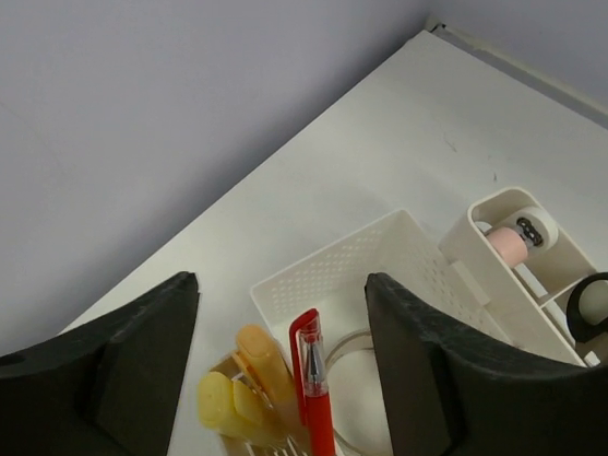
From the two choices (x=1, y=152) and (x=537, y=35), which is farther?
(x=537, y=35)

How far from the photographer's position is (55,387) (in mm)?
64

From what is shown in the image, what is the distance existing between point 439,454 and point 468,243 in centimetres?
18.6

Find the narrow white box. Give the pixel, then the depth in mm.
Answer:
[491, 213], 249 mm

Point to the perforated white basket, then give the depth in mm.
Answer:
[381, 258], 341 mm

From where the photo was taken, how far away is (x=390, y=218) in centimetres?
29.6

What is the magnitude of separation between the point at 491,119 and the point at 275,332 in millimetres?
330

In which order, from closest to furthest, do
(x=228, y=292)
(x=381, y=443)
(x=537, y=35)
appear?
1. (x=381, y=443)
2. (x=228, y=292)
3. (x=537, y=35)

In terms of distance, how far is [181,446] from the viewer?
309 mm

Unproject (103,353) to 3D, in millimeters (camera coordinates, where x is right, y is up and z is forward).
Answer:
(-38, -24, 80)

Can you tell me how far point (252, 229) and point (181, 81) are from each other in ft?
0.464

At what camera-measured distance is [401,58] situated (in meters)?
0.512

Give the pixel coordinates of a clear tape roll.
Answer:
(358,404)

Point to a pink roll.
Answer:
(508, 245)

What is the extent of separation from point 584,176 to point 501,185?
0.087m

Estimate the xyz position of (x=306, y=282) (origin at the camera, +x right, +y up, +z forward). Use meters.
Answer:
(0.002, -0.039, 0.308)

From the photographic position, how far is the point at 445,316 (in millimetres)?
100

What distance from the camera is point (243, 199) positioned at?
1.353 ft

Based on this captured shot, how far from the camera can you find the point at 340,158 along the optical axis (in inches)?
17.25

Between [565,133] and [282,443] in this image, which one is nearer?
[282,443]

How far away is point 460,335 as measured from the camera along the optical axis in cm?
8.8

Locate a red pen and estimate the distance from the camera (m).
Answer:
(318,408), 0.175 m
